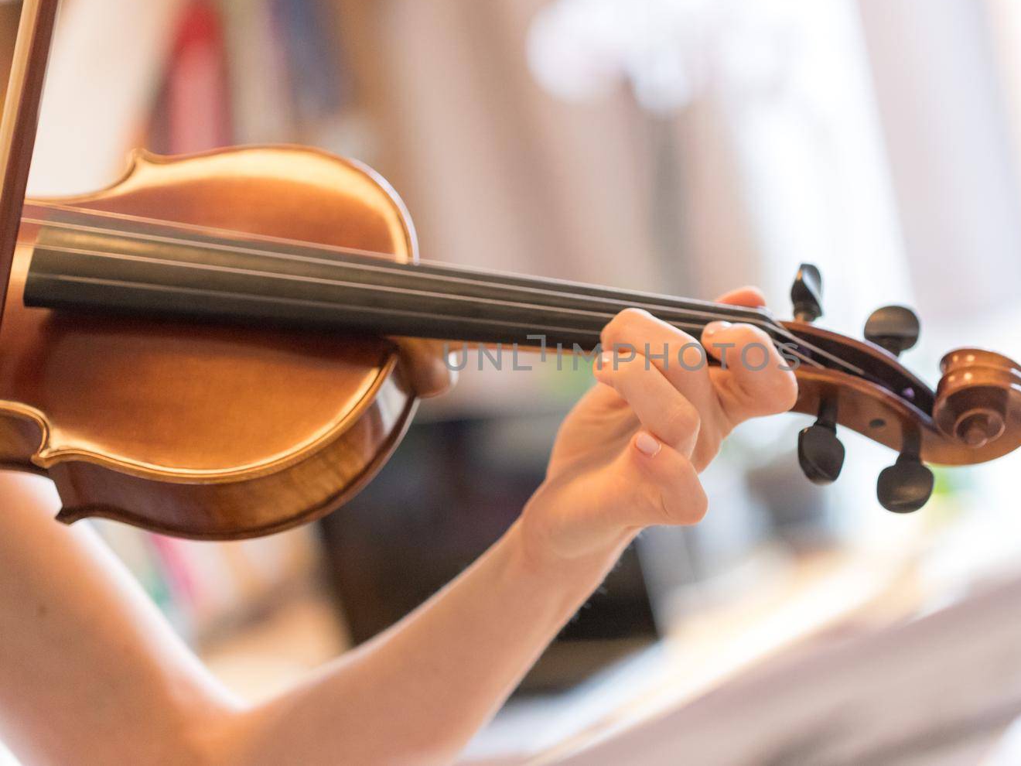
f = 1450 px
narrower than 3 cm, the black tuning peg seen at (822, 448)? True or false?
True
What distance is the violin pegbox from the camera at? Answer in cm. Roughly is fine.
Around 51 cm
